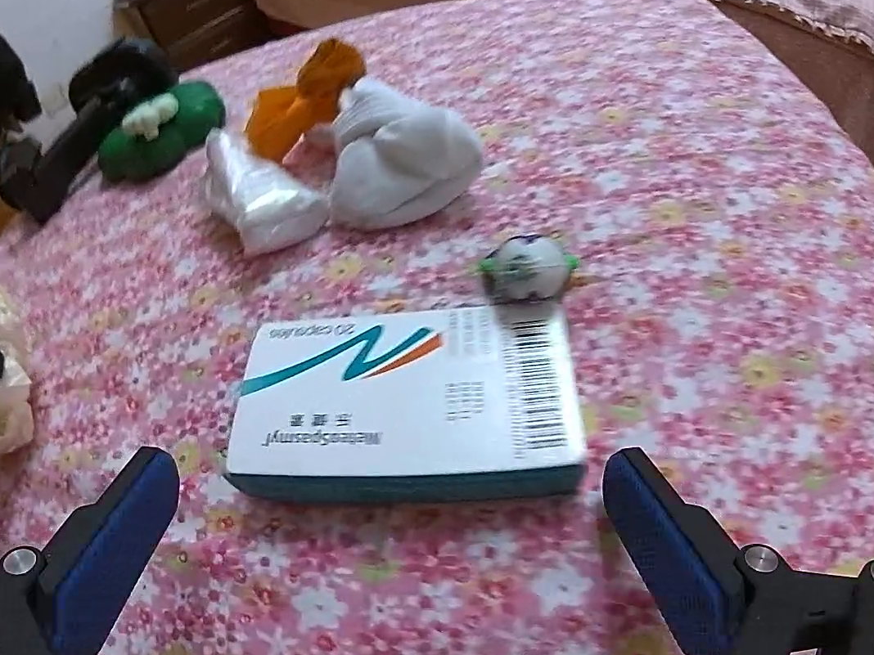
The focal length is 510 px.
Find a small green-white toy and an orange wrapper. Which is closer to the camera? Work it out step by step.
Small green-white toy: pixel (529, 269), depth: about 12.5 cm
Orange wrapper: pixel (307, 88), depth: about 20.9 cm
Comparison: 12.5 < 20.9
Closer: small green-white toy
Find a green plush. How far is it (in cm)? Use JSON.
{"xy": [168, 134], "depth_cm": 27.1}
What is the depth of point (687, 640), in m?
0.062
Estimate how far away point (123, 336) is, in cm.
19.5
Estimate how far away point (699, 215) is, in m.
0.158
